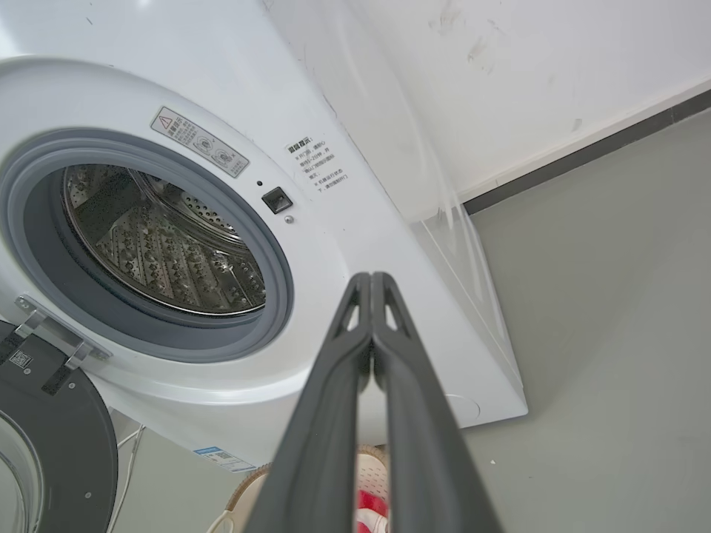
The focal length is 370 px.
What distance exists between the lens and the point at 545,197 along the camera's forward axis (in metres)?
0.891

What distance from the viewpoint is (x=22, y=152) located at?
0.353 metres

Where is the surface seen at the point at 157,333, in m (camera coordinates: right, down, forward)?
(-0.300, 0.101, 0.562)

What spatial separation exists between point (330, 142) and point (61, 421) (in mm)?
536

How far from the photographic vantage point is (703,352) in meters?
0.479

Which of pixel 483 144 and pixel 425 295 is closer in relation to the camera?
pixel 425 295

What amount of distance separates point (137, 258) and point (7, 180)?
0.312 metres

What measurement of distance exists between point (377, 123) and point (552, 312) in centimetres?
49.4

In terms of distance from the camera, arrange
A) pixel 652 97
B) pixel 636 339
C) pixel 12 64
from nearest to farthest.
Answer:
1. pixel 12 64
2. pixel 636 339
3. pixel 652 97

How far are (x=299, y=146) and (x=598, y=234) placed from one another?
2.244 ft

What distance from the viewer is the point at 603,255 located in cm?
68.0

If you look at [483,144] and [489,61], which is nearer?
[489,61]

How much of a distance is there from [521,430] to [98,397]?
63.8 cm

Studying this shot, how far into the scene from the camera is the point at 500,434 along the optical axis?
1.864 ft

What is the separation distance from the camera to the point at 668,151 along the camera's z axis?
756 millimetres

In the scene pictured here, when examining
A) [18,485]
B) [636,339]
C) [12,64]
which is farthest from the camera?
[636,339]

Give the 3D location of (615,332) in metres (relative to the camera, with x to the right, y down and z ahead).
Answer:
(0.418, 0.107, 0.571)

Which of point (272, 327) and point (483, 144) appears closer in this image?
point (272, 327)

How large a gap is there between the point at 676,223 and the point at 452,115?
19.91 inches

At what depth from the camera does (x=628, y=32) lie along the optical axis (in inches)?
27.47

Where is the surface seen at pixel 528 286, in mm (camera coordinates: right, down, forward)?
(353, 40, 737)

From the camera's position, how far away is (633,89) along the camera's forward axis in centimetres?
76.1

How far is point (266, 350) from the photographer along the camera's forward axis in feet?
1.707
